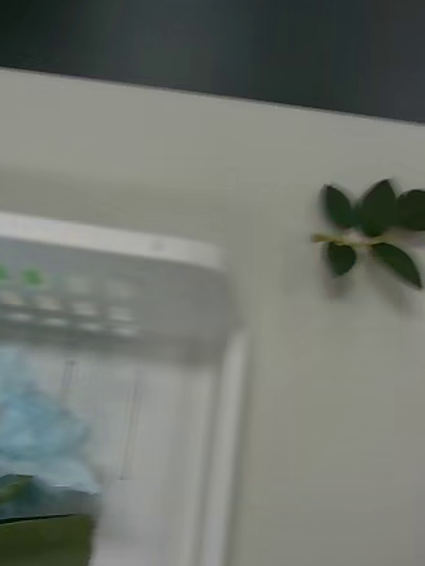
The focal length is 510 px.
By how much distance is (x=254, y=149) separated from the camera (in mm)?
445

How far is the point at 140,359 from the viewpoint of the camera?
365 mm

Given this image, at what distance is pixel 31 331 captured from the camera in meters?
0.359

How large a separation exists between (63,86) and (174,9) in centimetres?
114.4

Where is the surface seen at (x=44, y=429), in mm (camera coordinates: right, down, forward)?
(-104, 91, 312)

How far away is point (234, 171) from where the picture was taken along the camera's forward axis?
43.5cm

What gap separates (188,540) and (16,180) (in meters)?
0.301

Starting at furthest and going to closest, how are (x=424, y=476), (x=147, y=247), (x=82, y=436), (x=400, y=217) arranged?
(x=400, y=217) > (x=424, y=476) > (x=82, y=436) > (x=147, y=247)

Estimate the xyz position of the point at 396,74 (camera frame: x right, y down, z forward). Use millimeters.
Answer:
(513, -579, 1448)

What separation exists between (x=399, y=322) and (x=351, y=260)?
0.224 feet

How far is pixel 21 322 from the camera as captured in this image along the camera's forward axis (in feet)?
1.179

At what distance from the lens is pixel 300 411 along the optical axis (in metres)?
0.378

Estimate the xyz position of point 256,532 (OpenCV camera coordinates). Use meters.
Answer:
(0.030, 0.174, 0.348)

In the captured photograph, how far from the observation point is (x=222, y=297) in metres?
0.315

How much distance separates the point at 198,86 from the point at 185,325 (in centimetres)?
114.5

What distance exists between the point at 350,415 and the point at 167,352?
14.5 centimetres

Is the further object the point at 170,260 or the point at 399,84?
the point at 399,84

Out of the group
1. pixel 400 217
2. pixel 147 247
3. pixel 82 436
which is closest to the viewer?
pixel 147 247

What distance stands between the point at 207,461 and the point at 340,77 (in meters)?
1.330

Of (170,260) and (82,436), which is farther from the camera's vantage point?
(82,436)

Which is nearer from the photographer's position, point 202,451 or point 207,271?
point 207,271

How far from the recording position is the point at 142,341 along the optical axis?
369 mm

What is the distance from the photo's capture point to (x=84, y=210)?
40.9cm
